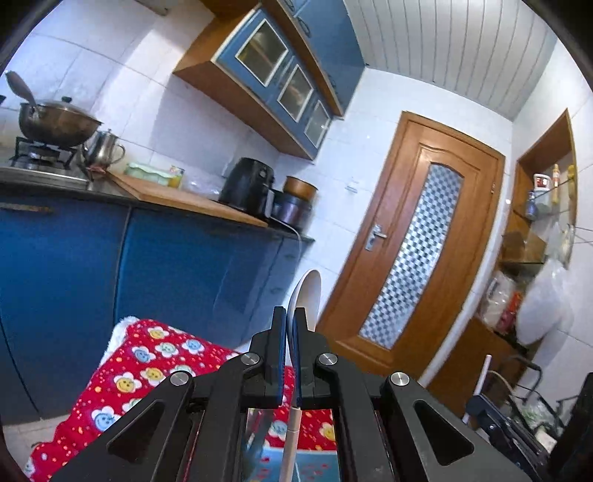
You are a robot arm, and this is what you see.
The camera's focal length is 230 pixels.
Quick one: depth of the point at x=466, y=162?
About 115.2 centimetres.
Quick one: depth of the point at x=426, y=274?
About 129.5 centimetres.
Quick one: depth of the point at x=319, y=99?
About 125.5 centimetres.
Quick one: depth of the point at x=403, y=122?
About 132.9 centimetres.
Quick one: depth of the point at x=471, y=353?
About 87.1 centimetres.
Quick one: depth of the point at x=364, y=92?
About 143.9 centimetres.
